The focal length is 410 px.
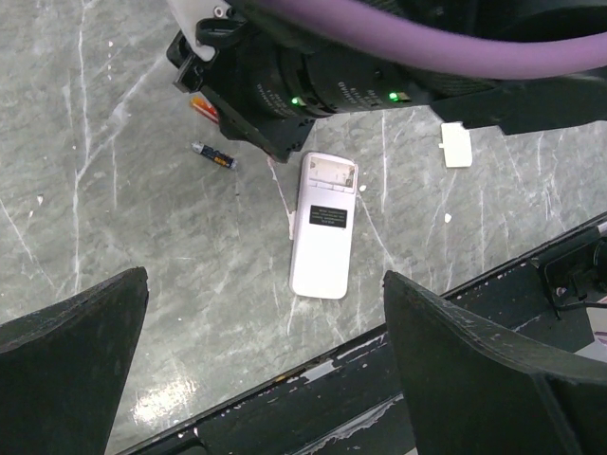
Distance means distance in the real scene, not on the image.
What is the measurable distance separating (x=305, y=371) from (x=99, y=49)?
335 millimetres

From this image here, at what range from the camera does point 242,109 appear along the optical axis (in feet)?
0.77

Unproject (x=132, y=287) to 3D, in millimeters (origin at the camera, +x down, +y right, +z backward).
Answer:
(20, -56, -130)

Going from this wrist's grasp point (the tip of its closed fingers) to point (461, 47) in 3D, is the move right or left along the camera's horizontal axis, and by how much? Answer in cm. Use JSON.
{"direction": "right", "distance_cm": 5.3}

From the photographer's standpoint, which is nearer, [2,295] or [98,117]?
[2,295]

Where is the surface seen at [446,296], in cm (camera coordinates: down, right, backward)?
(7.4, 15.3, -45.0)

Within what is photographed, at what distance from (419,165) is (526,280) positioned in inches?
7.40

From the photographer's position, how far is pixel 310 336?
1.253 ft

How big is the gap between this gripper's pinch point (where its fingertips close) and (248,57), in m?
0.13

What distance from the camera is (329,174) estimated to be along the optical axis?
394mm

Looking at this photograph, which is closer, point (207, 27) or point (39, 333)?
point (39, 333)

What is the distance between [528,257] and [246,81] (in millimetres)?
420

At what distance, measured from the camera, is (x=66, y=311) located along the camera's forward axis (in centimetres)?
9.6

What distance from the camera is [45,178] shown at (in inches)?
12.27

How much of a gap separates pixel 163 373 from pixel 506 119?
0.31m

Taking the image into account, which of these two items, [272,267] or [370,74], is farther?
[272,267]

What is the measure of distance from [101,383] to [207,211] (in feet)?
0.84

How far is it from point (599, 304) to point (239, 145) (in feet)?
1.54

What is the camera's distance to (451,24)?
5.58 inches

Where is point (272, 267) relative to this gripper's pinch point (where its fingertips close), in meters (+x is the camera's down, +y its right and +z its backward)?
(0.018, -0.014, -0.226)

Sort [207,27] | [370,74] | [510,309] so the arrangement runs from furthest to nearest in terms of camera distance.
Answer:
1. [510,309]
2. [207,27]
3. [370,74]

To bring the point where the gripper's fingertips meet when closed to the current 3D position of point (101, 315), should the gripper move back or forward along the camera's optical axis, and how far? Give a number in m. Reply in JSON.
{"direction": "back", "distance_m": 0.041}

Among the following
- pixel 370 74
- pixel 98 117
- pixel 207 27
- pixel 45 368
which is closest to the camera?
pixel 45 368

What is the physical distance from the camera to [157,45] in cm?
35.3

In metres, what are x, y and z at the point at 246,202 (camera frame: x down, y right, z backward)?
(-0.023, -0.053, -0.370)

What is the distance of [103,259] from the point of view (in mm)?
322

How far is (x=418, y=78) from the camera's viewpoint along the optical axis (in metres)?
0.16
